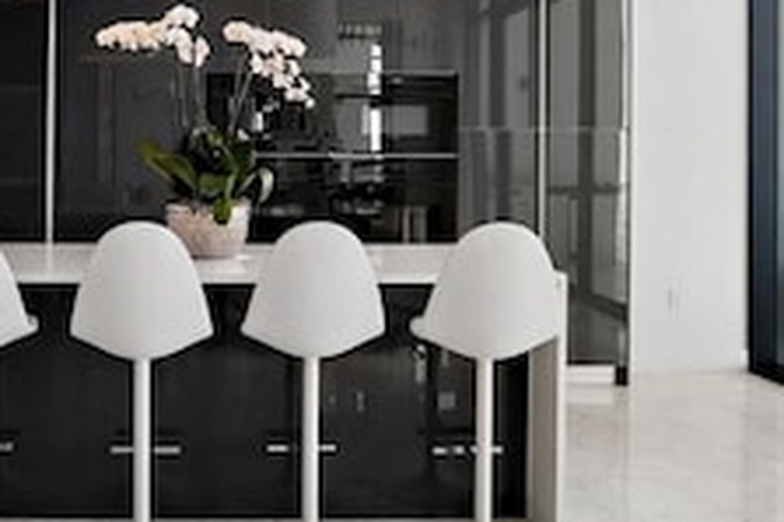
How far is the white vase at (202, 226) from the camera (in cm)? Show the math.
Edge pixels: (165, 220), (249, 220)
Actual size ~ 25.9 cm
Size in pixels = 249 - 165 = 84 px
Focal length ~ 1190 px
Distance = focal length * actual size / size in pixels = 1190 * 25.9 / 84 = 366.9 cm
